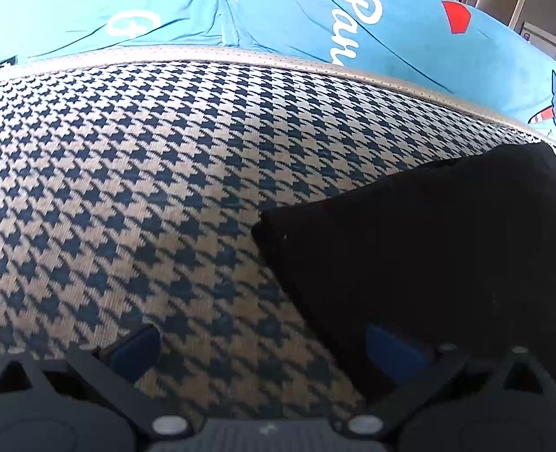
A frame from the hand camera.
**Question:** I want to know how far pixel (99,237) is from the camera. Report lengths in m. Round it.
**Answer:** Somewhere near 0.19 m.

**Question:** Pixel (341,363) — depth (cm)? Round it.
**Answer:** I'd estimate 16 cm.

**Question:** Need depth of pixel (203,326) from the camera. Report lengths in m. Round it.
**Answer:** Close to 0.16 m.

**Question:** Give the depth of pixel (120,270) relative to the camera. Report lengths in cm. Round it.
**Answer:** That's 17 cm.

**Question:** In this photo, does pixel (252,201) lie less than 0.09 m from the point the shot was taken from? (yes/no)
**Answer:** No.

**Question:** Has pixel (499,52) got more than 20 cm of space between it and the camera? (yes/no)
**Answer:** Yes.

